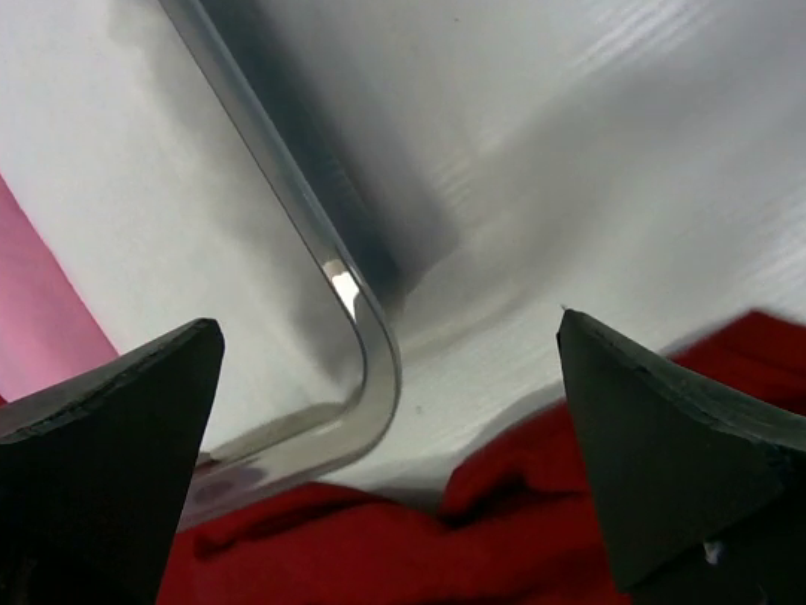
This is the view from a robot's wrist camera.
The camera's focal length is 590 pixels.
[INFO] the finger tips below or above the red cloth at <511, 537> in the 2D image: above
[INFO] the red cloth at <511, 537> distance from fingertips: 165 millimetres
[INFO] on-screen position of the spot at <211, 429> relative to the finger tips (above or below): below
